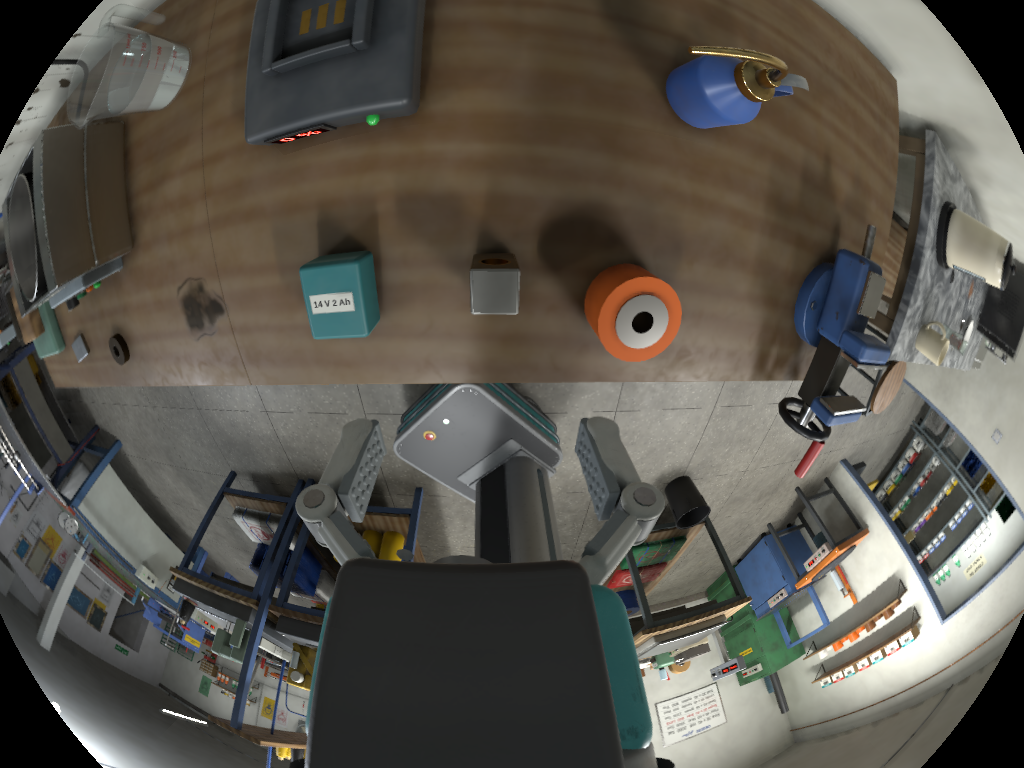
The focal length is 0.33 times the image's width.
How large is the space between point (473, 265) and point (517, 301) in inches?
1.99

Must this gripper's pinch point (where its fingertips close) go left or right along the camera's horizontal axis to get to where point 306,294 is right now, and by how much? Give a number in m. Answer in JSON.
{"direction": "left", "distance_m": 0.196}

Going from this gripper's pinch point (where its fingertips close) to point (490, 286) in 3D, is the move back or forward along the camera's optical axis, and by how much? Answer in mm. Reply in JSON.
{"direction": "forward", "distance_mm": 166}

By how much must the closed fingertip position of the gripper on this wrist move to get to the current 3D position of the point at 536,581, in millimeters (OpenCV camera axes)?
(14, 5, -84)

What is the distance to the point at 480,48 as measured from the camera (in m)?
0.21

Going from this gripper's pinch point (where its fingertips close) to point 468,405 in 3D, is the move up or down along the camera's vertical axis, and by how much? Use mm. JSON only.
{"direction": "down", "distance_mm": 57}

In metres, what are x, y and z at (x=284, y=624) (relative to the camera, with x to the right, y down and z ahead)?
(-1.023, 1.081, 1.001)

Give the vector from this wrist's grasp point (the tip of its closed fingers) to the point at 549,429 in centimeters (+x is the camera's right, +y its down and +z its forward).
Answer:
(16.5, 16.8, 124.9)

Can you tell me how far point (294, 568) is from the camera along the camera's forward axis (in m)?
1.25

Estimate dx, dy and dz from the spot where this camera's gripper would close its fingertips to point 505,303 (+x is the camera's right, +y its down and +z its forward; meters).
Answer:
(0.006, -0.089, 0.175)

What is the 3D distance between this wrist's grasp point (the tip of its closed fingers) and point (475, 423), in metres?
1.11

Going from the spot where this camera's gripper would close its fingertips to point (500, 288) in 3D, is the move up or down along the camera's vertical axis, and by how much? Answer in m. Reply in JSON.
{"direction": "up", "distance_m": 0.101}

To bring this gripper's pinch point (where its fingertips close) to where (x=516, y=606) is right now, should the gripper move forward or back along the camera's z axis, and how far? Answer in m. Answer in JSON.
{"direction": "back", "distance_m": 0.087}

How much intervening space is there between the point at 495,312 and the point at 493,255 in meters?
0.07

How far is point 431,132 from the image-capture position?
0.850 feet

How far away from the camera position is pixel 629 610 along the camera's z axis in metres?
2.30

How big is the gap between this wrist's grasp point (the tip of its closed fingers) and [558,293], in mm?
278

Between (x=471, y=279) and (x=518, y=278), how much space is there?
4.0 centimetres

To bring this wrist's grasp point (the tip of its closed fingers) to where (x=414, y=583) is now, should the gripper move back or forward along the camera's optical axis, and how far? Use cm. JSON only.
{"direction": "back", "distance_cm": 8.5}

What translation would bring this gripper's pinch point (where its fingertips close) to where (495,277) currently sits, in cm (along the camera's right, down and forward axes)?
(-0.3, -10.9, 16.1)
